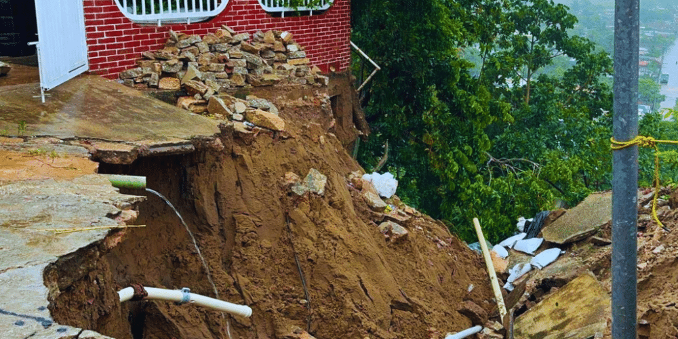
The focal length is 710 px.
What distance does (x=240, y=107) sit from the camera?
751 centimetres

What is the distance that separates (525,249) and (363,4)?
185 inches

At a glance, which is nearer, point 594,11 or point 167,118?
point 167,118

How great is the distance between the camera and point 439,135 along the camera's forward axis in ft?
42.3

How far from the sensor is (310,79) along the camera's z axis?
9039mm

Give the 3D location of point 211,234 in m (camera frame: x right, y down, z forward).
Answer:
(-1.22, 0.62, 6.83)

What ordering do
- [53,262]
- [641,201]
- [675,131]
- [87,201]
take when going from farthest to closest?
1. [675,131]
2. [641,201]
3. [87,201]
4. [53,262]

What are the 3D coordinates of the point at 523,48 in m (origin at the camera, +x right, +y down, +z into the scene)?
(5.18, -3.39, 19.91)

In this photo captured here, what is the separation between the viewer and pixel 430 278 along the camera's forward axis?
8.44m

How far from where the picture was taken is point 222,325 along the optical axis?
6484mm

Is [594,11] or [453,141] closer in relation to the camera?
[453,141]

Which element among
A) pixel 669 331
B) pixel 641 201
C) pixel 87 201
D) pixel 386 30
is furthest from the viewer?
pixel 386 30

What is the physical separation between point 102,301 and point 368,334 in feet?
11.7

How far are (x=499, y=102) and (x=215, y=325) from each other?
8.99 m

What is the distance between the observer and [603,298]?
23.6 ft

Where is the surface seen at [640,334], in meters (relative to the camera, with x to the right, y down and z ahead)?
(2.46, 1.35, 5.80)

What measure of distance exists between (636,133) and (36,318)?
11.2 ft

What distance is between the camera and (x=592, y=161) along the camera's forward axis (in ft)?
49.1

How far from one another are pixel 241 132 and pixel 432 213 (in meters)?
7.99

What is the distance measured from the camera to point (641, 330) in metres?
5.80

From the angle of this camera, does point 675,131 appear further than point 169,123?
Yes

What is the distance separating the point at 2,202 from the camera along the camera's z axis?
4375 mm

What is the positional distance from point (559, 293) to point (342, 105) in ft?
15.1
